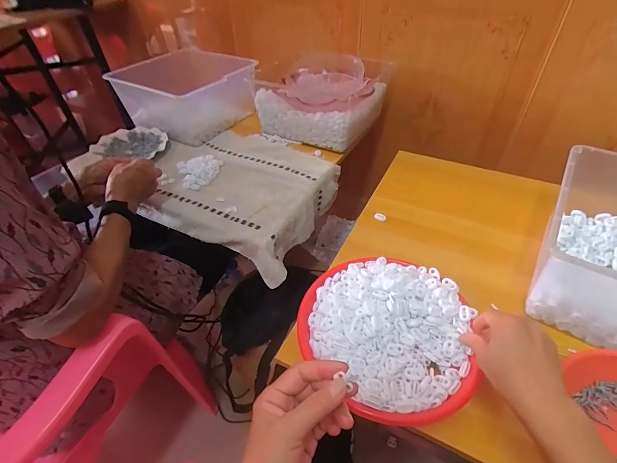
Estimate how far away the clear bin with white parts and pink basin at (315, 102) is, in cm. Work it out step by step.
Opposite edges: (254, 101), (383, 101)
Actual size ≈ 33.4 cm
Apparent size = 383 − 254 = 129 px
Focal length ≈ 330 px
Distance from the camera = focal length × actual size ÷ apparent size = 330 × 33.4 ÷ 129 = 85.4 cm
